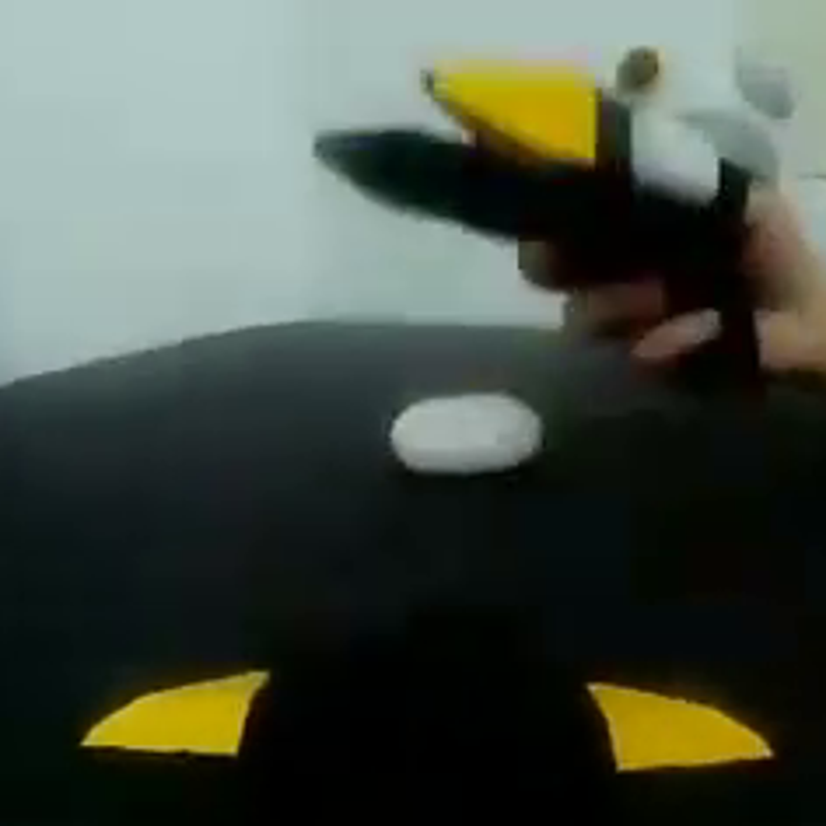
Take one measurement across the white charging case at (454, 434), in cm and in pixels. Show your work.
Physical size ~ 6.5 cm
Opposite edges: (390, 434), (544, 434)
Size in the image = 544 - 390 = 154 px
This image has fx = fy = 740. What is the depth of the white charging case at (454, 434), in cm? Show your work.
Depth = focal length * physical size / size in the image = 740 * 6.5 / 154 = 31.2 cm
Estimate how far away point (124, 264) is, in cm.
63.4
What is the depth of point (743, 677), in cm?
15.3
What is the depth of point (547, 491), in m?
0.288
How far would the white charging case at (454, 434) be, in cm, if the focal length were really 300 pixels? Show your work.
Depth = focal length * physical size / size in the image = 300 * 6.5 / 154 = 12.7 cm
